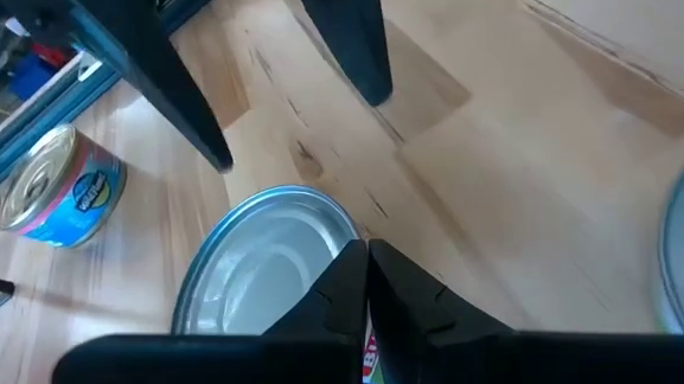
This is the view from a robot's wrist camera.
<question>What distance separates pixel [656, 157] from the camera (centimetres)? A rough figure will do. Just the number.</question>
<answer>12</answer>
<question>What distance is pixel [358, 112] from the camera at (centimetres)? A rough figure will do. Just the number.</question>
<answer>20</answer>
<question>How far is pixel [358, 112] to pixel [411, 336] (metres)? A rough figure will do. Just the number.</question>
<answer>0.15</answer>
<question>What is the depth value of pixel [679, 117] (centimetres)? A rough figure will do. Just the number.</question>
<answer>12</answer>
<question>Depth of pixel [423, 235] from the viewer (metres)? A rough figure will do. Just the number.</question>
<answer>0.15</answer>
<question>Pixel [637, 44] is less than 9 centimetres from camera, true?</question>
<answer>No.</answer>
